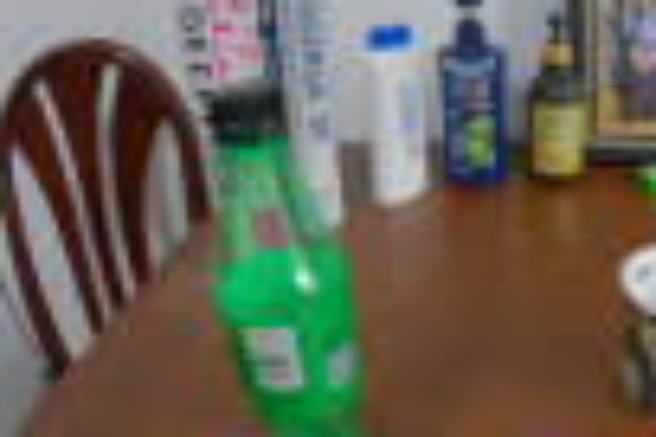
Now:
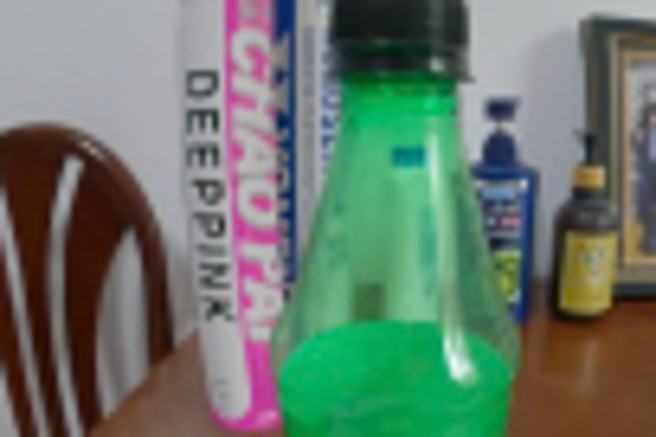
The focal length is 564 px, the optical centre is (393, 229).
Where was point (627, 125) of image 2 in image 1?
[600, 3]
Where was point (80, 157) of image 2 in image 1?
[116, 64]
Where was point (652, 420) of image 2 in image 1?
[584, 275]
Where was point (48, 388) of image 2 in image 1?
[106, 260]
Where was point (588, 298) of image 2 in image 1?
[558, 162]
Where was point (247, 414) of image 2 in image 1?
hidden
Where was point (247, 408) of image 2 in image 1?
hidden
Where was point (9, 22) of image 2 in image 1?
out of view
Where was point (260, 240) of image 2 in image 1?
hidden
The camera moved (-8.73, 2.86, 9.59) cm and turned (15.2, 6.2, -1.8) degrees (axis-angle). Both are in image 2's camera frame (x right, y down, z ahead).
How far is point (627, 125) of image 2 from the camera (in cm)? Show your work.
Match in image 1: (600, 3)
Lens distortion: too large to triangulate
Depth ≈ 65.2 cm
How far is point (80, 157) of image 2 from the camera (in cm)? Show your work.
Match in image 1: (116, 64)
Lens distortion: too large to triangulate
Depth ≈ 62.8 cm
